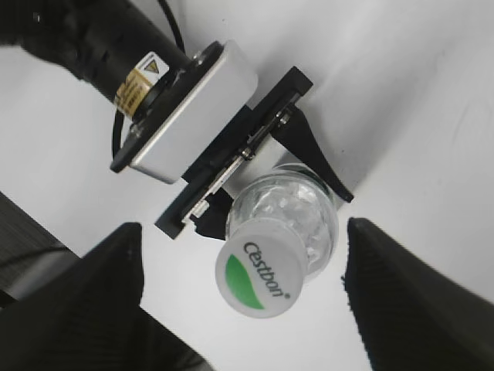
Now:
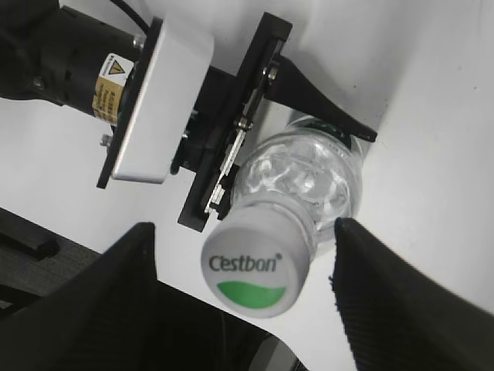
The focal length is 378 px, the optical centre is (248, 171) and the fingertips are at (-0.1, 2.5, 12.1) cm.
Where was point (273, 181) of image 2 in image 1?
[272, 210]
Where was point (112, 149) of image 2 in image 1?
[139, 141]
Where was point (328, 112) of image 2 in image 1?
[321, 165]
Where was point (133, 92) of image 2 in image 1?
[176, 98]
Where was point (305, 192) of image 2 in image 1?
[298, 226]
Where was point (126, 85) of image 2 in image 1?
[158, 86]
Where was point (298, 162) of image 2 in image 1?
[294, 199]
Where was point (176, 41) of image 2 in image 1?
[232, 70]
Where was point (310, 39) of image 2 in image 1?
[319, 99]
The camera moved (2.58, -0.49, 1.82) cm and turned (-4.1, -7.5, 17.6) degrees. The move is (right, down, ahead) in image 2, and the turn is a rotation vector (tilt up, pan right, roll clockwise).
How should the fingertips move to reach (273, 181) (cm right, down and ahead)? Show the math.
Match in image 1: (272, 210)
Lens distortion: small
Without the rotation = (272, 210) rotated by (4.1, 7.5, -17.6) degrees = (328, 167)
Disparity in x = 328 - 273 = 55 px
Pixels from centre = 328 - 248 = 80 px
Depth = (focal length × move right - pixels from centre × move ahead) / disparity = (378 × 2.58 - 80 × 1.82) / 55 = (975.24 - 145.6) / 55 = 829.64 / 55 = 15.1 cm
Right of the camera = (x - centre x) × depth / focal length = (273 - 248) × 15.1 / 378 = 1.0 cm
Down from the camera = (y - centre y) × depth / focal length = (181 - 171) × 15.1 / 378 = 0.4 cm
Offset = (right, down, depth) - fingertips = (1.0, 0.4, 15.1) - (-0.1, 2.5, 12.1) = (1.1, -2.1, 3.0) cm
Would closing now pinch that exact spot? no
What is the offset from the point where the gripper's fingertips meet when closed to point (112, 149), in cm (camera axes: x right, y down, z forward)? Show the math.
Match in image 1: (139, 141)
Lens distortion: small
Without the rotation = (139, 141) rotated by (4.1, 7.5, -17.6) degrees = (182, 141)
Disparity in x = 182 - 112 = 70 px
Pixels from centre = 182 - 248 = -66 px
Depth = (focal length × move right - pixels from centre × move ahead) / disparity = (378 × 2.58 - (-66) × 1.82) / 70 = (975.24 - (-120.12)) / 70 = 1095.36 / 70 = 15.6 cm
Right of the camera = (x - centre x) × depth / focal length = (112 - 248) × 15.6 / 378 = -5.6 cm
Down from the camera = (y - centre y) × depth / focal length = (149 - 171) × 15.6 / 378 = -0.9 cm
Offset = (right, down, depth) - fingertips = (-5.6, -0.9, 15.6) - (-0.1, 2.5, 12.1) = (-5.5, -3.4, 3.5) cm
Would closing now pinch that exact spot? no
